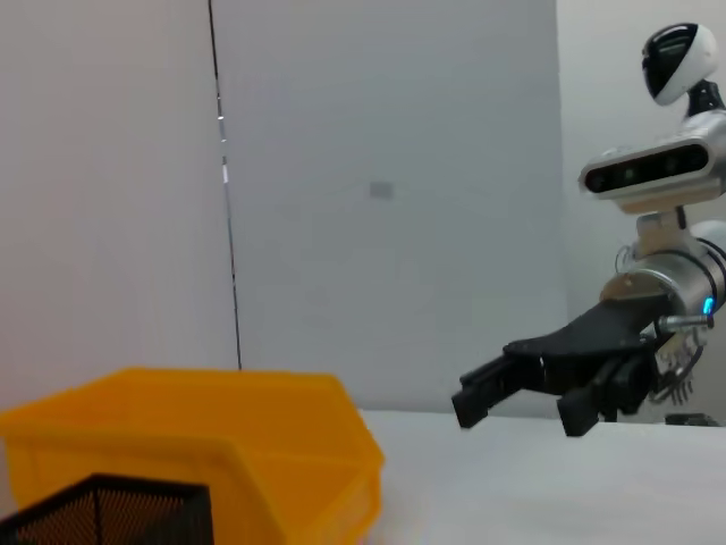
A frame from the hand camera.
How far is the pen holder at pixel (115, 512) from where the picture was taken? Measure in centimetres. Roughly 35.4 centimetres from the viewpoint.
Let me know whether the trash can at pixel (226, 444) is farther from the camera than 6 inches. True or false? True
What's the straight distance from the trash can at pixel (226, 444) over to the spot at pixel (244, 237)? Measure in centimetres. Best guess: 50.6 centimetres.
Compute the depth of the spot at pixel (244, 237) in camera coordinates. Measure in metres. About 0.850 metres.
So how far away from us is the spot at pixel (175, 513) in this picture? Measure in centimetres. Roughly 30.4 centimetres.
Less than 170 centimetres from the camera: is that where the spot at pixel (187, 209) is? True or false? True
